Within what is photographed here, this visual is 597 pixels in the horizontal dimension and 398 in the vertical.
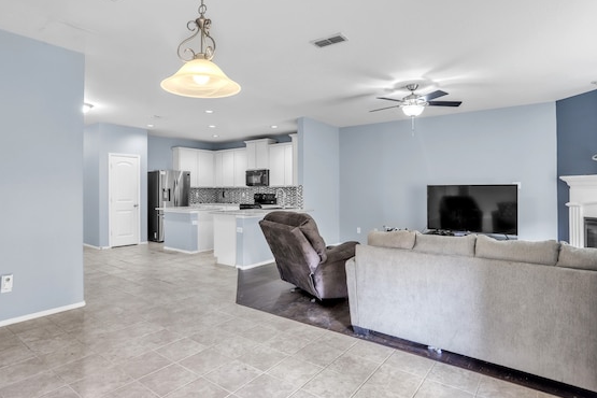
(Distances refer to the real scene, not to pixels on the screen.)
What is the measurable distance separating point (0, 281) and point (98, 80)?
101 inches

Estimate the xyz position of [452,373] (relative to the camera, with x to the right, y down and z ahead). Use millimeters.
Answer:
(1049, 1194, 2382)

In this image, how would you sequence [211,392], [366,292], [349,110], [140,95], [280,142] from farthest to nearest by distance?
[280,142], [349,110], [140,95], [366,292], [211,392]

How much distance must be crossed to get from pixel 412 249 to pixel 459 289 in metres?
0.46

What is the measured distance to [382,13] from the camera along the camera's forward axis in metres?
2.72

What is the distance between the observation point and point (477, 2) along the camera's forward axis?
258 cm

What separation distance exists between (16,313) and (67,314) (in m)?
0.40

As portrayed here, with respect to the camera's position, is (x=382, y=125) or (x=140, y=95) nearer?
(x=140, y=95)

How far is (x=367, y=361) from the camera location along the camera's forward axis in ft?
8.29

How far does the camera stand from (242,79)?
421cm

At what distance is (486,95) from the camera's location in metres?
5.09

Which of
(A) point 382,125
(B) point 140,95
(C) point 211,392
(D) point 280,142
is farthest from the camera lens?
(D) point 280,142

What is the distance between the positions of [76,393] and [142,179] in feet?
20.4

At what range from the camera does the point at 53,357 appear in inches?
98.2

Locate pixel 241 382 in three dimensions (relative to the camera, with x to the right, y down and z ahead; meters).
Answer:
(-0.37, 1.19, 2.23)

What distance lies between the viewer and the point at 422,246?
2.75 m

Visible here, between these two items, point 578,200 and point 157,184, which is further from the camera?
point 157,184

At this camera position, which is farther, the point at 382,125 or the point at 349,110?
the point at 382,125

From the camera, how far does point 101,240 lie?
6954 millimetres

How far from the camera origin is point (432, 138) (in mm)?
6568

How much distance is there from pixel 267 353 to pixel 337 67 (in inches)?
120

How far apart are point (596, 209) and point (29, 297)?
6.97 m

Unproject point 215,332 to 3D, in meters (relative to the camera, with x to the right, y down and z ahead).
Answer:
(-0.73, 1.17, 2.98)
